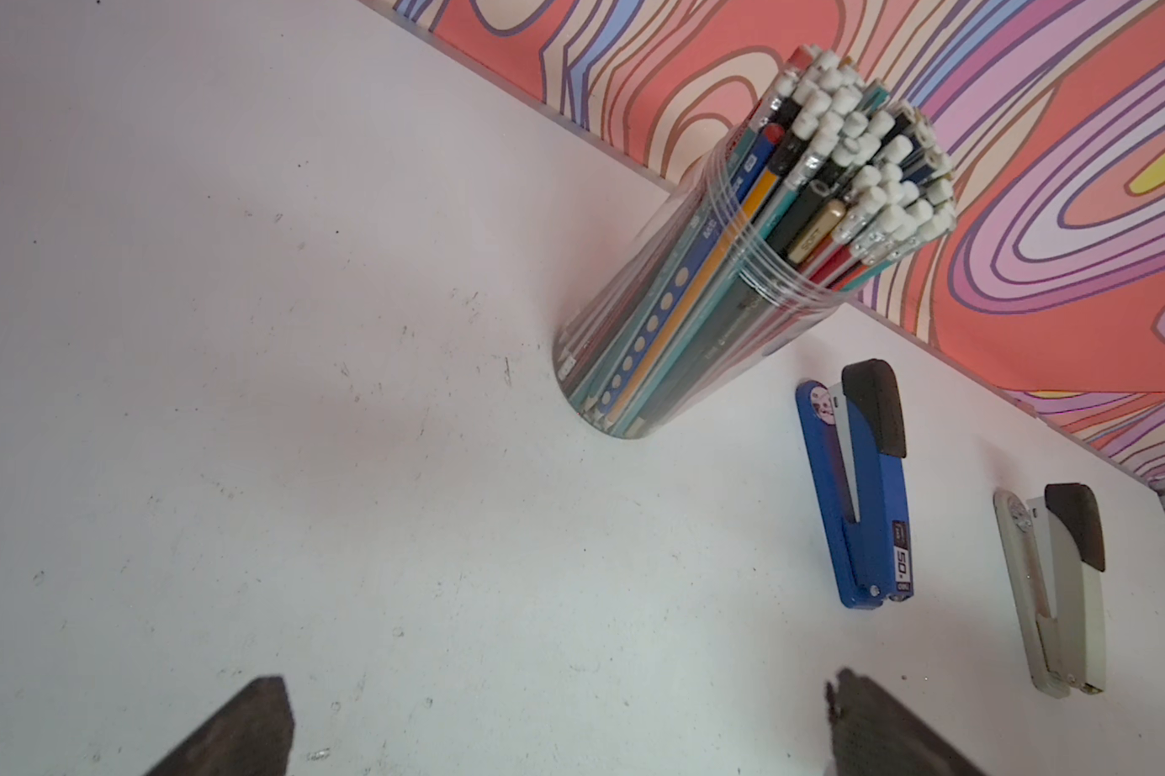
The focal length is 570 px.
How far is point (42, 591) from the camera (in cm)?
19.1
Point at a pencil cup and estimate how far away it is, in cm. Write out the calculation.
Position in the image: (706, 299)
Edges: (638, 239), (729, 378)
Span in the image = sqrt((729 - 638)^2 + (378 - 239)^2) = 166 px
Real span ≈ 7.5 cm
Depth = focal length * real span / span in the image = 570 * 7.5 / 166 = 25.8 cm
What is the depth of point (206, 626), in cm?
20.7
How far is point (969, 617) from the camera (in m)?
0.411
